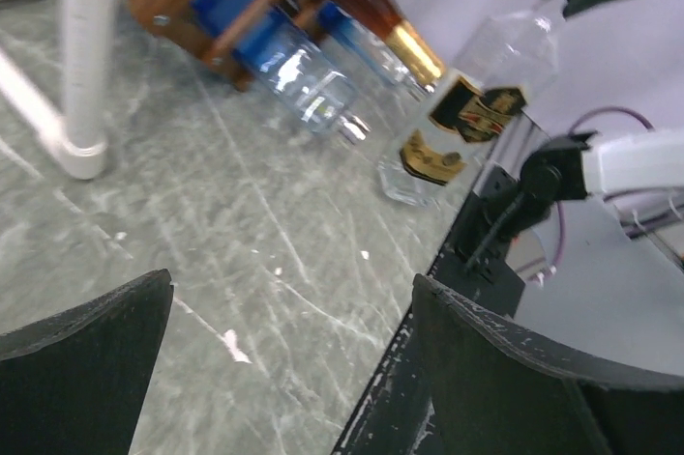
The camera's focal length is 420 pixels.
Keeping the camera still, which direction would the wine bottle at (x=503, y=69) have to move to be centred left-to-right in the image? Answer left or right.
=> left
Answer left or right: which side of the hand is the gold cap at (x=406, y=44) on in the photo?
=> right
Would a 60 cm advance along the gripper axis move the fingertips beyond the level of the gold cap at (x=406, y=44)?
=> yes
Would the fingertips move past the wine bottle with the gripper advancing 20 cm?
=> no
